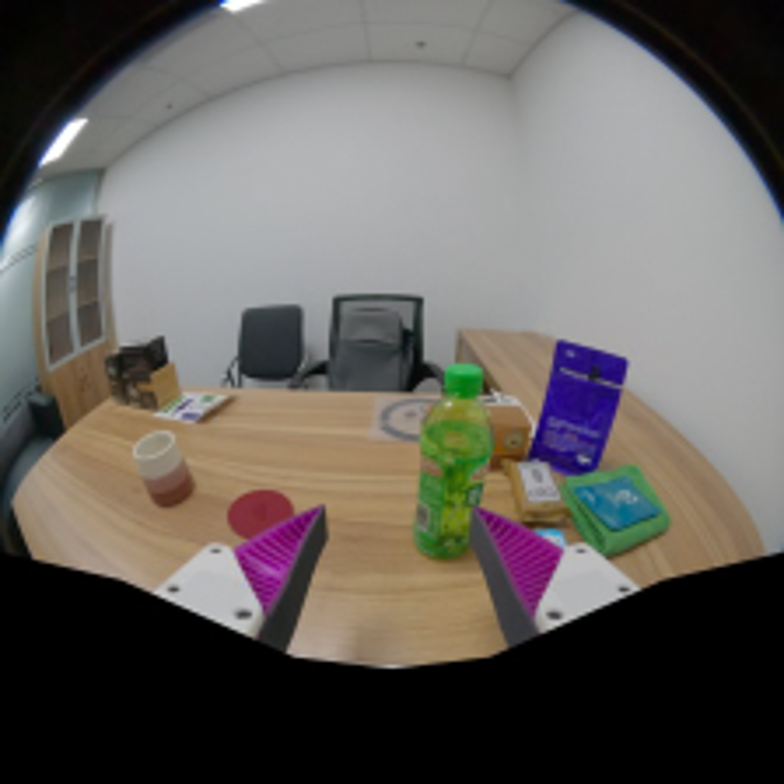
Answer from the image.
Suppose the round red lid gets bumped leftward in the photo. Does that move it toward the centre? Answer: No.
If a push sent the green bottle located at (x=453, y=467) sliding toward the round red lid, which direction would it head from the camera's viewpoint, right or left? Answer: Left.
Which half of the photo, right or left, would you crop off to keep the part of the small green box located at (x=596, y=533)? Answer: Left.
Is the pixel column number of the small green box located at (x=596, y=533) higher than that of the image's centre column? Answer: Yes.
